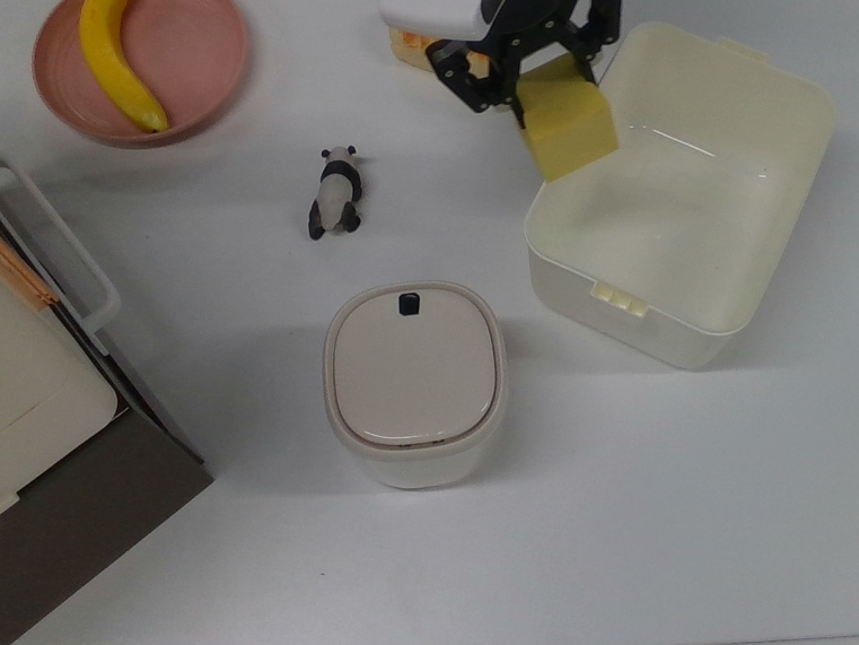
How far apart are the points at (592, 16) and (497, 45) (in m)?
0.084
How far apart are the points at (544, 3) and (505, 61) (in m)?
0.066
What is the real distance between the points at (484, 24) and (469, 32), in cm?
1.3
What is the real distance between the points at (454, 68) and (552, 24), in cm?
7.1
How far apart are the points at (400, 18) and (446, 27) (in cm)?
2.9
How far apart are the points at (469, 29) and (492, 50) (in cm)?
12.5
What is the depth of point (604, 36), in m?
0.703
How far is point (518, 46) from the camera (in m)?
0.664
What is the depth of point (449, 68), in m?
0.664
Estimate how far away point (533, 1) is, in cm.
61.3
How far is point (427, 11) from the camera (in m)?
0.549
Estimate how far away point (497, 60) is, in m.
0.697
